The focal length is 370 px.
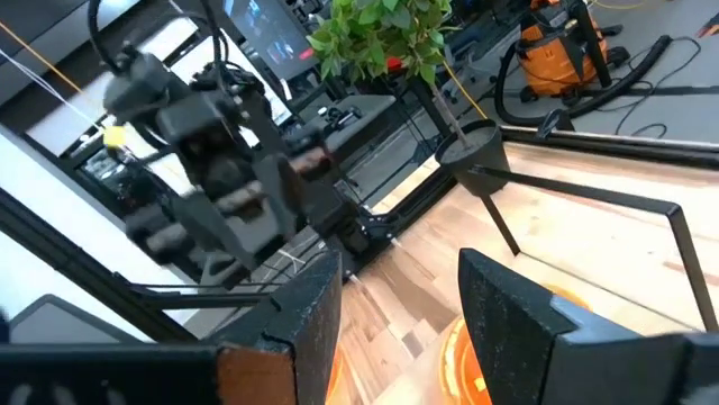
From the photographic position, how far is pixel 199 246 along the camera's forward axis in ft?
1.073

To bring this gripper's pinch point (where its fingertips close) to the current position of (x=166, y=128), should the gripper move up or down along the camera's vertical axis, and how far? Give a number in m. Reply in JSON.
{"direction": "up", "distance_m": 0.080}

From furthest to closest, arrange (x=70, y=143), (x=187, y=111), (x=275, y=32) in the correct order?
1. (x=70, y=143)
2. (x=275, y=32)
3. (x=187, y=111)

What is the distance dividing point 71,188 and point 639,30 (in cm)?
455.4

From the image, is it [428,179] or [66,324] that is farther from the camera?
[66,324]

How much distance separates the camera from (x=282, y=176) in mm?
315

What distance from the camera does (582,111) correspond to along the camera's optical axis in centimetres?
221.0

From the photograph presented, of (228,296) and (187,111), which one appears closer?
(187,111)

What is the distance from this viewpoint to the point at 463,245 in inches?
23.40

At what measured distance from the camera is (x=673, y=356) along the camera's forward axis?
39 millimetres

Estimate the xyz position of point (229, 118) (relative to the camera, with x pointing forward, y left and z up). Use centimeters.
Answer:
(31.3, 11.8, 7.3)

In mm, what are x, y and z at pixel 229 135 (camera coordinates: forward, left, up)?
(314, 119, 58)

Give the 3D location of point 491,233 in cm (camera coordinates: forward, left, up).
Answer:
(57.6, -19.7, -4.8)

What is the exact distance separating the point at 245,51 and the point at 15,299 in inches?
94.82

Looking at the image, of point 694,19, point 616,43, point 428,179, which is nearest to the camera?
point 428,179

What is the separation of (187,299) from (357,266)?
1.040 ft

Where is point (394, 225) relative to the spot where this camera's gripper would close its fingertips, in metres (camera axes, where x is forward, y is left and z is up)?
(0.639, -0.047, -0.028)

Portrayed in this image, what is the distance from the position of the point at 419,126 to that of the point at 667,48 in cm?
184.1

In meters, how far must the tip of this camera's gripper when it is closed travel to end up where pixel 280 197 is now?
0.216

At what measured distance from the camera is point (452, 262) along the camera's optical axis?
1.906ft

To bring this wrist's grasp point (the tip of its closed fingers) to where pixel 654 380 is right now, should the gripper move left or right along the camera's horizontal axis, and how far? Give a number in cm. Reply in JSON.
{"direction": "right", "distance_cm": 2.2}

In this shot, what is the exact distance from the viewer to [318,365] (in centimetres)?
7.5

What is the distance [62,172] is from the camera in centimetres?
303.9

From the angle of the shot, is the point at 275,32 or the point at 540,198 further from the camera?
the point at 275,32

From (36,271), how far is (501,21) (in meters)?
4.069

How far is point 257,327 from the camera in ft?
0.201

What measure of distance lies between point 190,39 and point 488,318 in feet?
12.256
